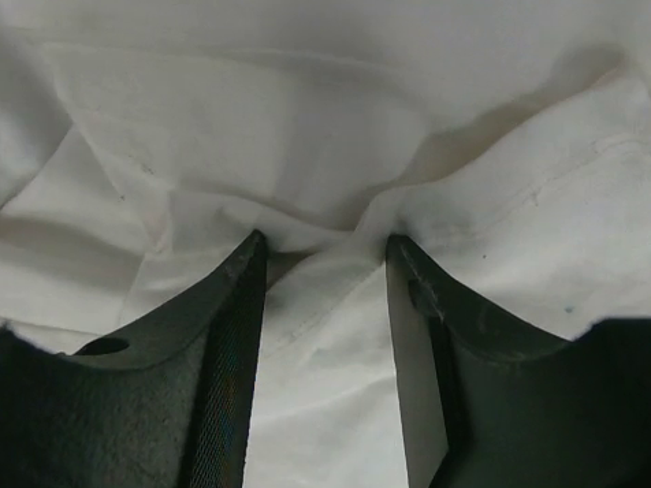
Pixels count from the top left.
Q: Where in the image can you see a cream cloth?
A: (342,15)
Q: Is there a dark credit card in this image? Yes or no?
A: no
